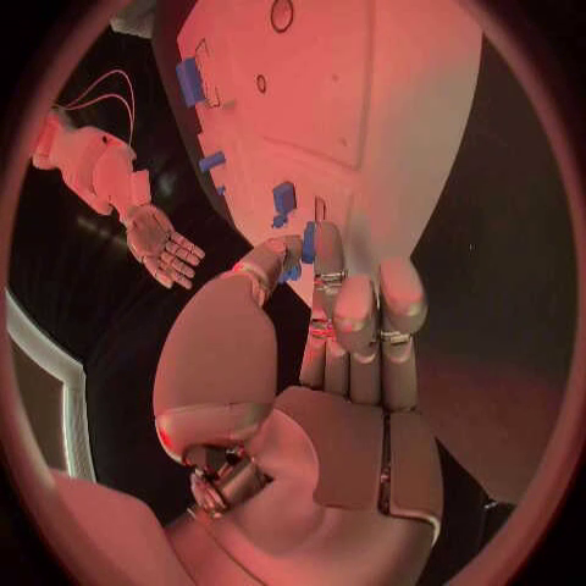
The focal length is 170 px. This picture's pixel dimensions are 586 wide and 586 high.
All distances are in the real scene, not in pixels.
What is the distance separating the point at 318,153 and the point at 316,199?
0.032 meters

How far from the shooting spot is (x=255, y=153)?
152mm

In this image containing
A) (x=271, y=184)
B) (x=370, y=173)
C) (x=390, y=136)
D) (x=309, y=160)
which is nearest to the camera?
(x=390, y=136)

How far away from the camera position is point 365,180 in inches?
3.40

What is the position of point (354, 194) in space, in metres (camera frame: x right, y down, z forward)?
(0.040, -0.052, 0.098)

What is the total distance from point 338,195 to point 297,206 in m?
0.053

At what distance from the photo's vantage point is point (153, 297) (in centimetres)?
81.7

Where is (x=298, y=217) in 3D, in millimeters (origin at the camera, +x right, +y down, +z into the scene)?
(4, -61, 161)

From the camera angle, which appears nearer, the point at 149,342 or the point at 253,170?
the point at 253,170

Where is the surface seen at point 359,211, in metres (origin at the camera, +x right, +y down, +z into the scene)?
(0.044, -0.044, 0.103)

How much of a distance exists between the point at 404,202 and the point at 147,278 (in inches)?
53.56

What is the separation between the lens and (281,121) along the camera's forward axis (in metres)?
0.102

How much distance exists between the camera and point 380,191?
0.083 m

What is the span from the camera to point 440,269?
0.269ft

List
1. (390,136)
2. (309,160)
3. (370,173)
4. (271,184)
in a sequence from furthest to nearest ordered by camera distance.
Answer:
(271,184), (309,160), (370,173), (390,136)

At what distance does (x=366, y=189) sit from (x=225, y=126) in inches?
7.74

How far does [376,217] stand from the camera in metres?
0.096

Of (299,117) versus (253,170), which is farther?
(253,170)

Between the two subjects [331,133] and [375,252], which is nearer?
[331,133]

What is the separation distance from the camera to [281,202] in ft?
0.435

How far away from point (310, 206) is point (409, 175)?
86mm

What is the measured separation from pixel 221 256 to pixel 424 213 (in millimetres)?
952

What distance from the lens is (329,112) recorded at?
7.3 centimetres
